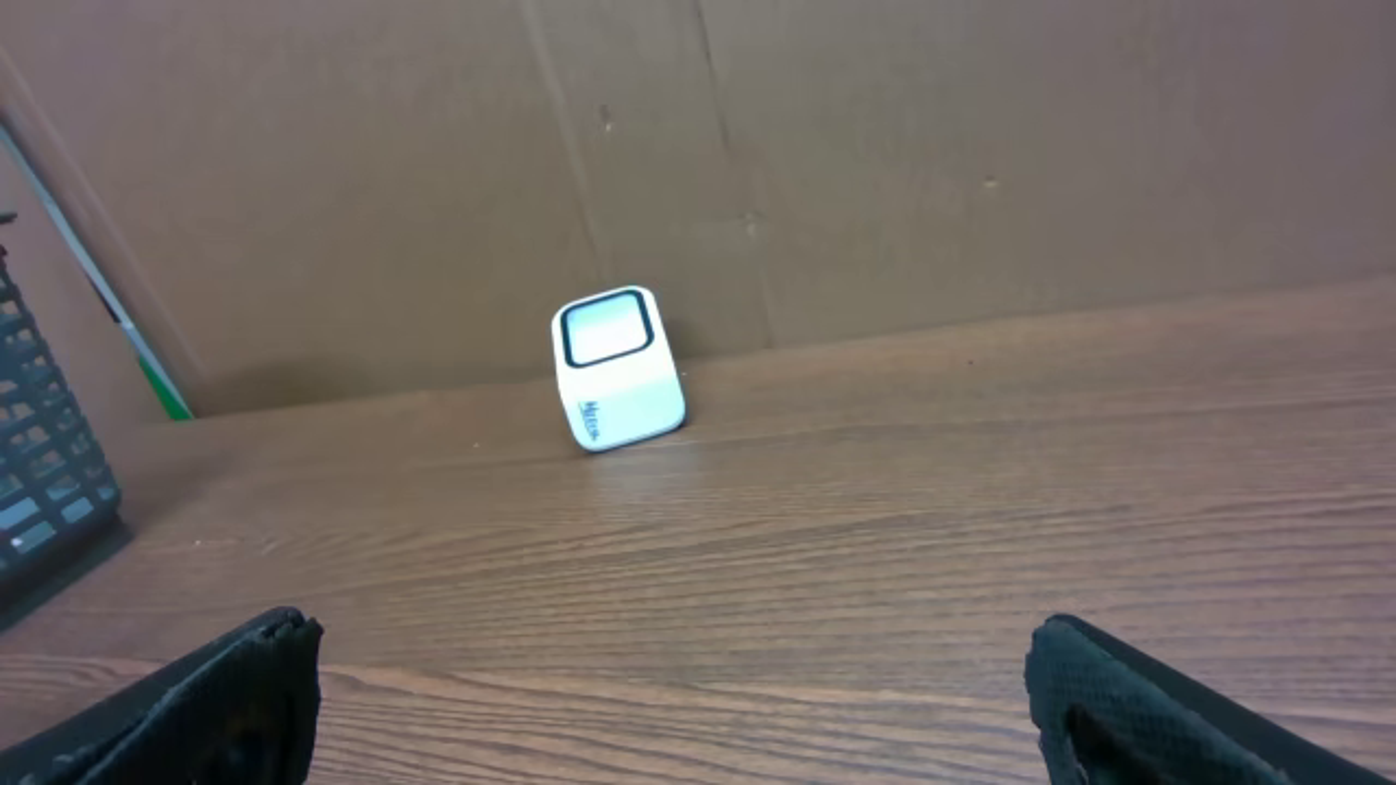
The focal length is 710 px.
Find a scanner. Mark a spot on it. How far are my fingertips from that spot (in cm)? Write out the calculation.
Where the fingertips would meet: pixel (690, 649), depth ≈ 9.5 cm
Scanner: pixel (616, 369), depth ≈ 53.4 cm
Ahead = object depth - fingertip depth = 53.4 - 9.5 = 43.9 cm
Right of the fingertips ≈ -5.7 cm
Down from the fingertips ≈ -5.0 cm
Straight-line distance = √(ahead² + right² + down²) = √(43.9² + (-5.7)² + (-5.0)²) = 44.5 cm
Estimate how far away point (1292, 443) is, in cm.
36.8
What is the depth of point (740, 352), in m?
0.666
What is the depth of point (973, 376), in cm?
51.6
